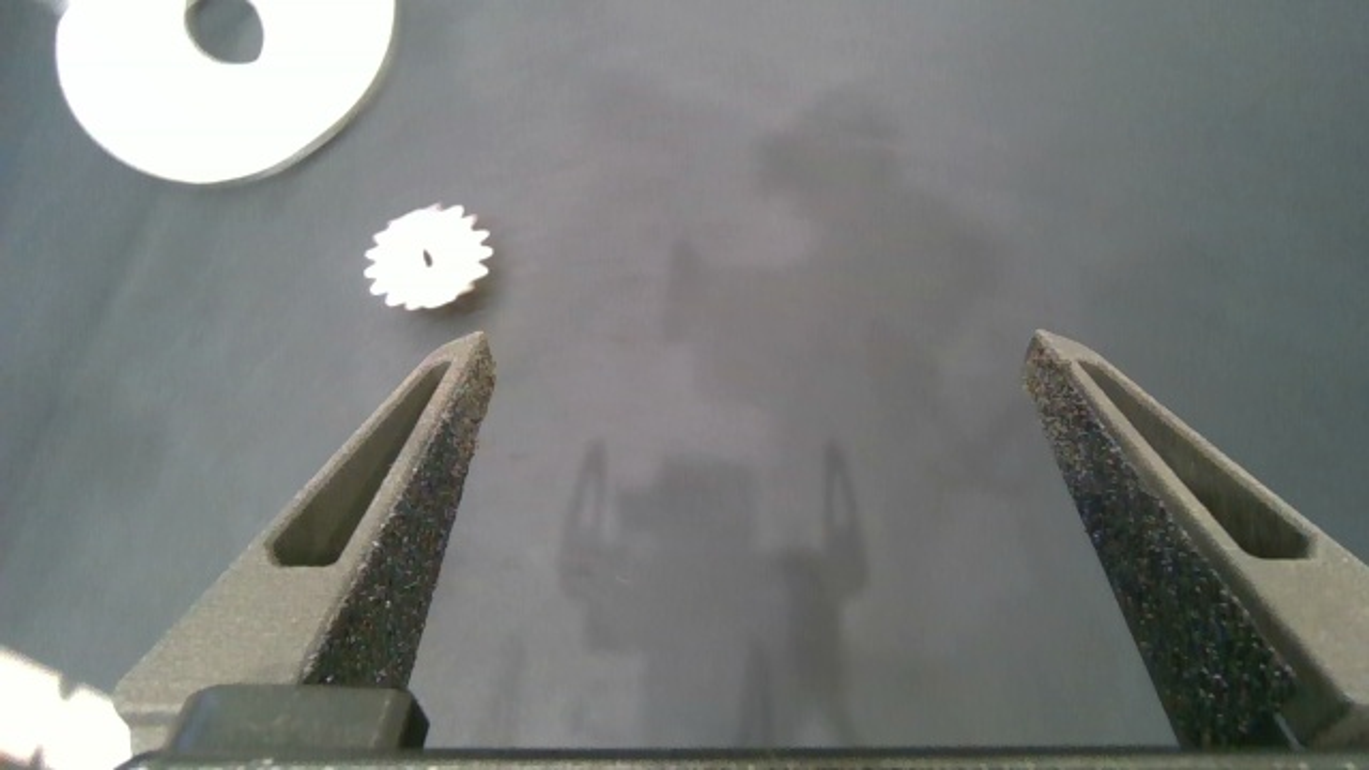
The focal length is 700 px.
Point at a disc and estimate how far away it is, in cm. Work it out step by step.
Position in the image: (321, 108)
Endpoints: (60, 91), (373, 91)
Apparent span = 373 − 60 = 313 px
Physical span ≈ 14.3 cm
Distance from the camera = focal length × physical span / apparent span = 700 × 14.3 / 313 = 32.0 cm
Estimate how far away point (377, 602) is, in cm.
8.0
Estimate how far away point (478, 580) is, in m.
0.30
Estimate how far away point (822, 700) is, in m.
0.30
